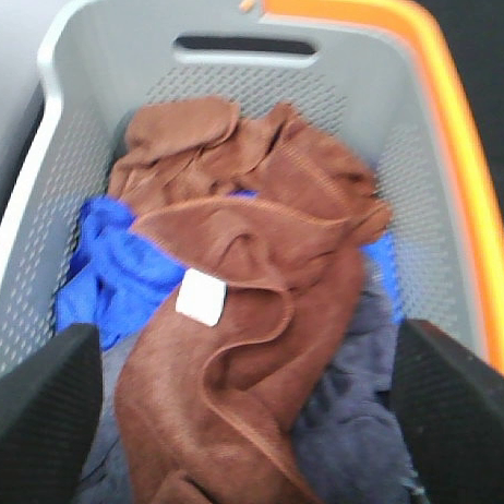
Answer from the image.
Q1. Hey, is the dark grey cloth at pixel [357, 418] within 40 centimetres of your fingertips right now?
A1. yes

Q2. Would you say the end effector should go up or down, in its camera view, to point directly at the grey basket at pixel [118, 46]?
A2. up

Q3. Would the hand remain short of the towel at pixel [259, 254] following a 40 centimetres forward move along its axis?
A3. no

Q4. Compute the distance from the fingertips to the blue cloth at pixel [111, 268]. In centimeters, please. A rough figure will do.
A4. roughly 28 centimetres

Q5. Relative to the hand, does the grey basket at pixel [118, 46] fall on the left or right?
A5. left

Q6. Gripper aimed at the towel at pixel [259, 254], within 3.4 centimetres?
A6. no

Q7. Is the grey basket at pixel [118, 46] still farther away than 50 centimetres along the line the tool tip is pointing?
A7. no

